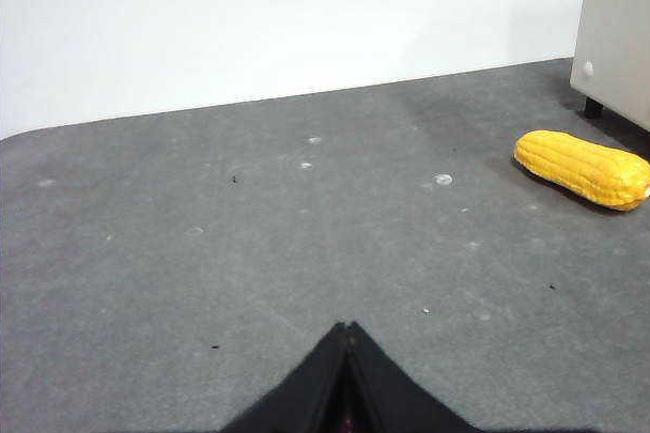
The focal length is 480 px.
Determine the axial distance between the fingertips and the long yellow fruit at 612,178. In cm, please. 25.4 cm
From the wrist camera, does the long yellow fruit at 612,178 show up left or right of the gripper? Right
